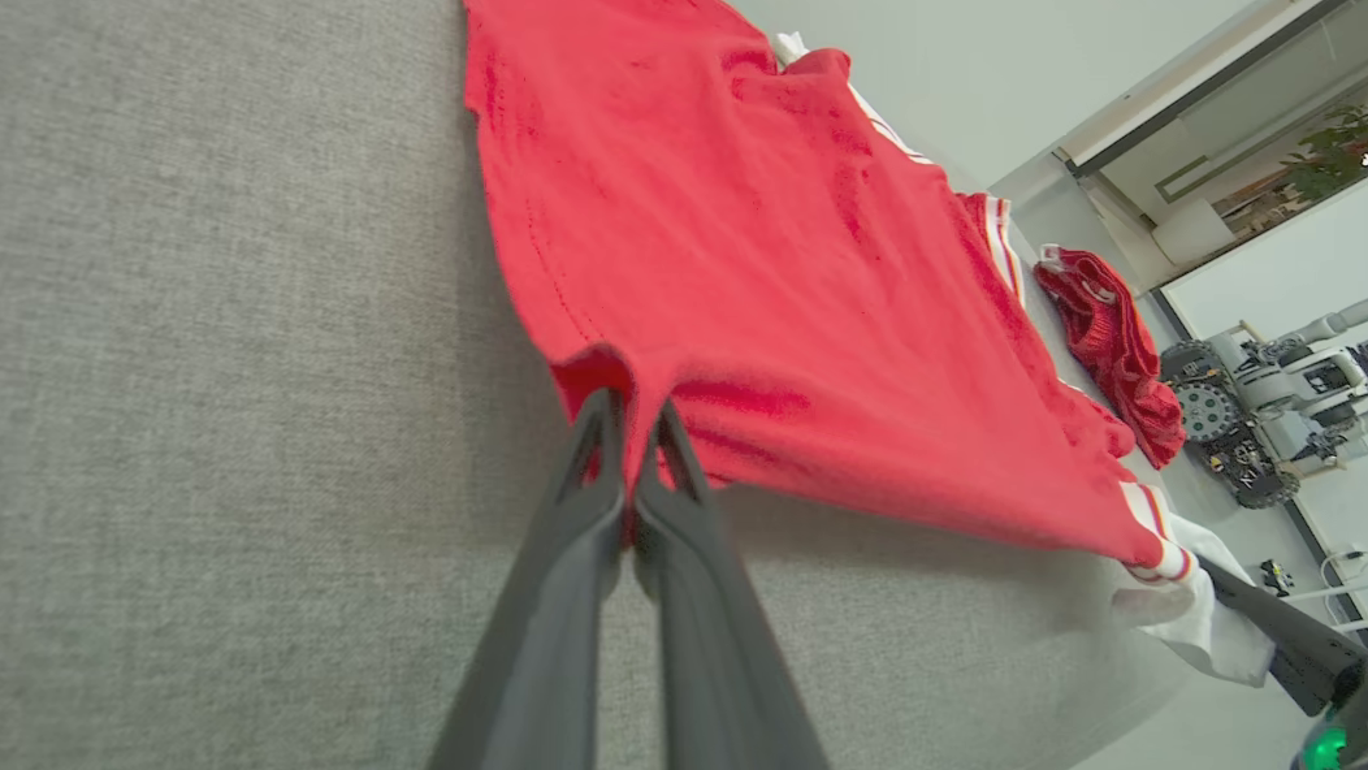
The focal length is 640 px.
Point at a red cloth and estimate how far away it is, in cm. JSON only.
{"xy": [1108, 338], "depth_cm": 47.0}
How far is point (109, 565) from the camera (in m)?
0.111
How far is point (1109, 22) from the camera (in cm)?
82.8
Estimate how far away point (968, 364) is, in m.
0.319
